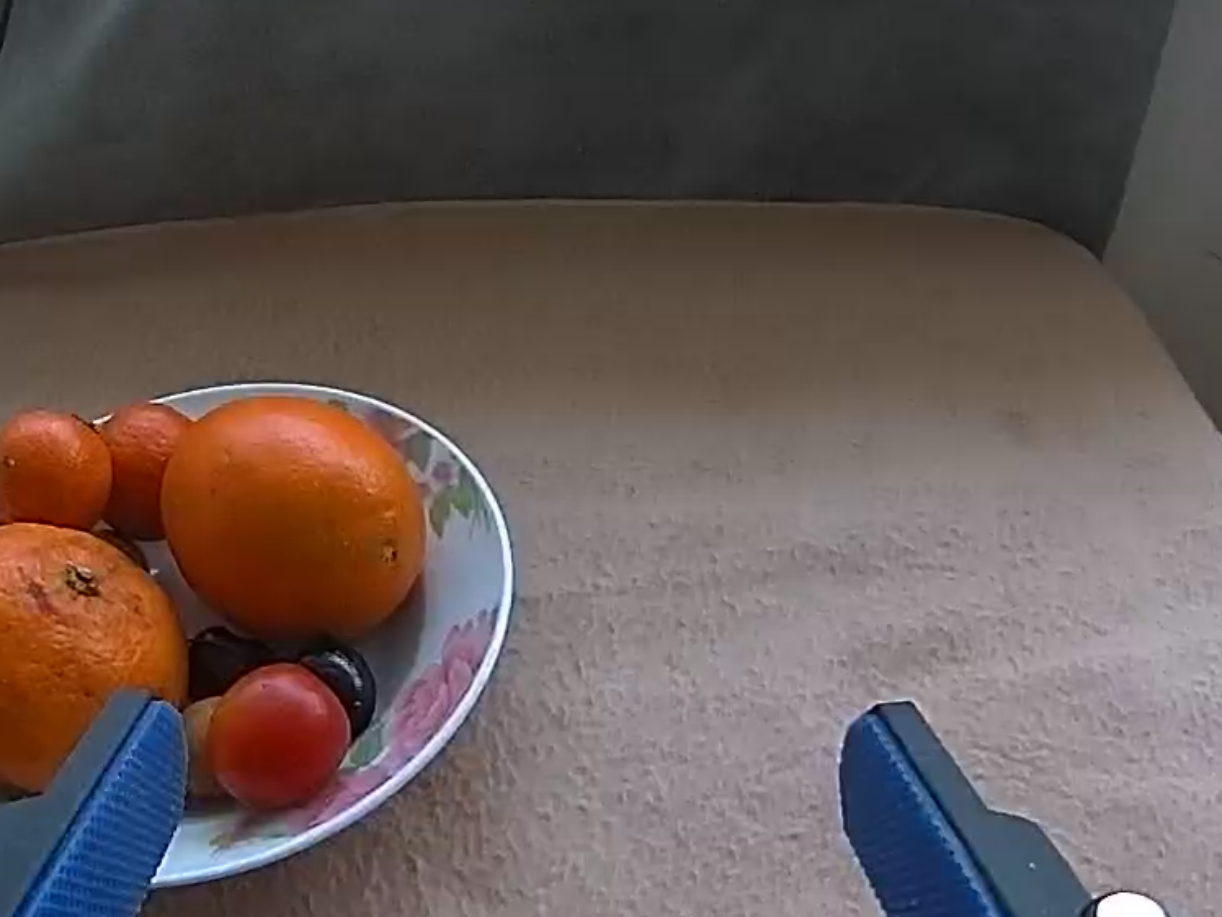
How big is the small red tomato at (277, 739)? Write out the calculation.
Actual size ~ 3.0 cm
Opposite edges: (228, 690), (324, 786)
Size in the image = sqrt((324 - 228)**2 + (786 - 690)**2) = 136 px
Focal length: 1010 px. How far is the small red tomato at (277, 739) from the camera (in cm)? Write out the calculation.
Distance from the camera = focal length * actual size / size in the image = 1010 * 3.0 / 136 = 22.3 cm
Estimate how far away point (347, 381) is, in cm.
37.5
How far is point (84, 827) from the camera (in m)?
0.084
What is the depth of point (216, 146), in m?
0.407
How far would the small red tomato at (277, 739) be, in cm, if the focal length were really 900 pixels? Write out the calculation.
Distance from the camera = focal length * actual size / size in the image = 900 * 3.0 / 136 = 19.9 cm
